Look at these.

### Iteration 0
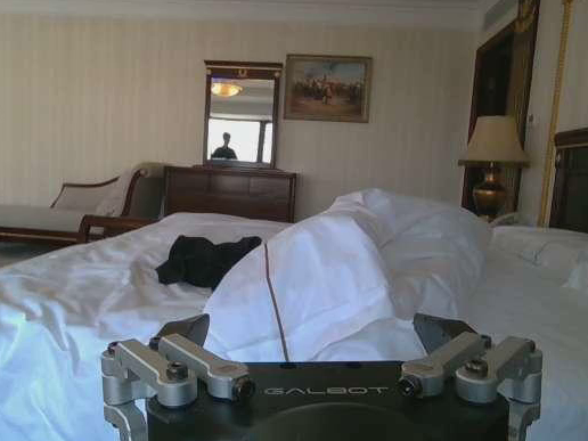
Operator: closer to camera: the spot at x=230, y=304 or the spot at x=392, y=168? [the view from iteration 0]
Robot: the spot at x=230, y=304

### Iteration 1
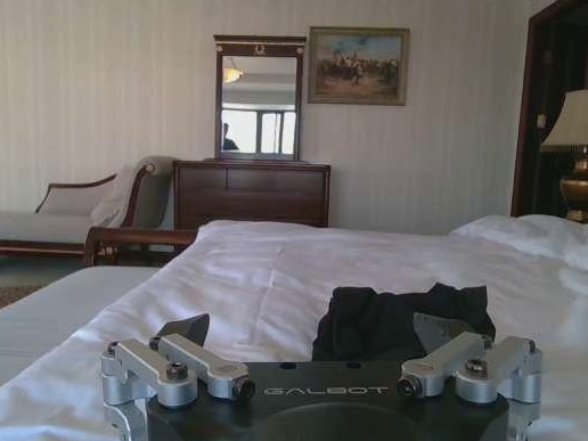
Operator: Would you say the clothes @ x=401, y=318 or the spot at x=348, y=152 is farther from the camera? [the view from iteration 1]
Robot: the spot at x=348, y=152
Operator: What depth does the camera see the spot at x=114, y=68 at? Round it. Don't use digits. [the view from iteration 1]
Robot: twelve feet

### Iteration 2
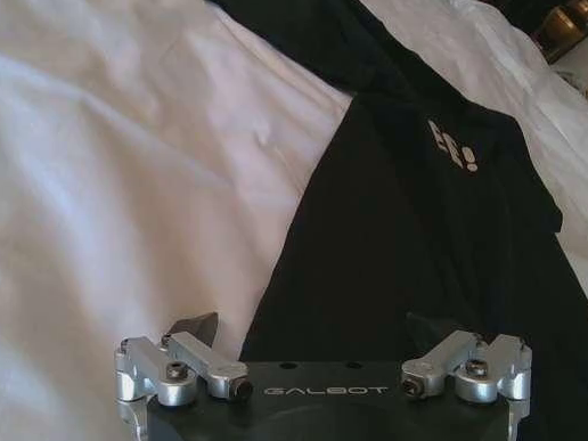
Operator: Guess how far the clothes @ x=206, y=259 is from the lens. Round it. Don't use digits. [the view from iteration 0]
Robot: four feet
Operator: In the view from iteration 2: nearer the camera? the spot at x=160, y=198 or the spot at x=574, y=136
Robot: the spot at x=160, y=198
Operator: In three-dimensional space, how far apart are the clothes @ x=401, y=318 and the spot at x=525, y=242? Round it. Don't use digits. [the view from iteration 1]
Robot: four feet
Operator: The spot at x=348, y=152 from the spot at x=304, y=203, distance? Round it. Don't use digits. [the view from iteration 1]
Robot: two feet
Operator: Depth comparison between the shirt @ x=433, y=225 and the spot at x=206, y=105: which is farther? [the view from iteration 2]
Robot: the shirt @ x=433, y=225
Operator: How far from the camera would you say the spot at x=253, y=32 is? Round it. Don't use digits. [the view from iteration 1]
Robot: twelve feet
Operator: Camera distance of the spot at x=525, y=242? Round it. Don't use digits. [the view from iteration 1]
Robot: five feet
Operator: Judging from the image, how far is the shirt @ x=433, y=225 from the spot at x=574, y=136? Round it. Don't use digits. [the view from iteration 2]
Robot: three feet
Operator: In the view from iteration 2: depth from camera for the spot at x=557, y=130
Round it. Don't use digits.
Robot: four feet
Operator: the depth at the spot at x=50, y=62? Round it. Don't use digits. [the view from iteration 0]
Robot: fourteen feet
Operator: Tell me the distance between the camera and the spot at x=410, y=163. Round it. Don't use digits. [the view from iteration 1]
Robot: twelve feet
